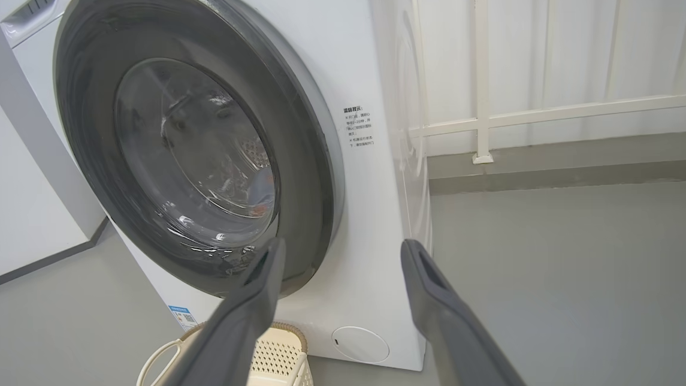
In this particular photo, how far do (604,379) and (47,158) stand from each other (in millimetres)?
1946

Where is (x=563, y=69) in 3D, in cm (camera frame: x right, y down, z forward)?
(67.5, -37.7, 90.4)

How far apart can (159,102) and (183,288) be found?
1.249 ft

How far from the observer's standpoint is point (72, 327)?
2.761ft

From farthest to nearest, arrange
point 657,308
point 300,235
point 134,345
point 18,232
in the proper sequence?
point 18,232, point 134,345, point 657,308, point 300,235

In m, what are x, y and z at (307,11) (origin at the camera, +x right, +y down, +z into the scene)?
(-0.035, -0.181, 0.293)

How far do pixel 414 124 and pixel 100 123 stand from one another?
50.9 cm

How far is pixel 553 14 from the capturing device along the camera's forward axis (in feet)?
2.773

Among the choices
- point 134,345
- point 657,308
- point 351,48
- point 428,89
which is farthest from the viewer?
point 428,89

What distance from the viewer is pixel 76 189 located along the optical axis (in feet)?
4.331

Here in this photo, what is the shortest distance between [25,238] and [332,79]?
1750 mm

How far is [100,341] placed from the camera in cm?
76.5

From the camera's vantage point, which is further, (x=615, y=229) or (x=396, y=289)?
(x=615, y=229)

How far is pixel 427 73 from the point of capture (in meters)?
0.971

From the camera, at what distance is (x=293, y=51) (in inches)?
12.44

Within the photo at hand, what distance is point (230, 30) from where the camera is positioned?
0.283m

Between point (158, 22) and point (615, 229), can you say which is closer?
point (158, 22)

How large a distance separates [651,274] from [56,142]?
2.097 meters

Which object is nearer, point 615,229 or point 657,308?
point 657,308

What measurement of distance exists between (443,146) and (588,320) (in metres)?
0.677

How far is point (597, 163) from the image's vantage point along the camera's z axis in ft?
2.954

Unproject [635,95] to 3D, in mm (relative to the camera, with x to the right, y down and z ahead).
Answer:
(892, -299, 885)

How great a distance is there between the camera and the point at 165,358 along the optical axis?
0.522 meters
